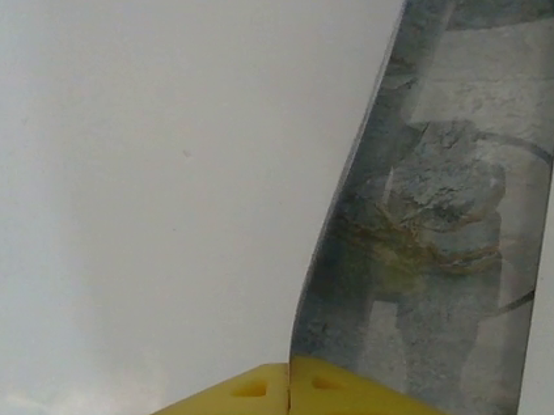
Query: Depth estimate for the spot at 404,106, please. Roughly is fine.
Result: roughly 8 inches
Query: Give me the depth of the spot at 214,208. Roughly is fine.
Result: roughly 9 inches
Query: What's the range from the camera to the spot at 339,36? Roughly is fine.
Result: roughly 8 inches
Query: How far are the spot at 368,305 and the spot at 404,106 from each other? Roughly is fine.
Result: roughly 3 inches
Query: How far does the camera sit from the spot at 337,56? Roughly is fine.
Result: roughly 8 inches
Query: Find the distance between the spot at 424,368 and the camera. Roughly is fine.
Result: roughly 8 inches
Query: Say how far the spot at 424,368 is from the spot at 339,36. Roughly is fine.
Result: roughly 5 inches
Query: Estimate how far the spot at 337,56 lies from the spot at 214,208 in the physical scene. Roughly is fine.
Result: roughly 3 inches
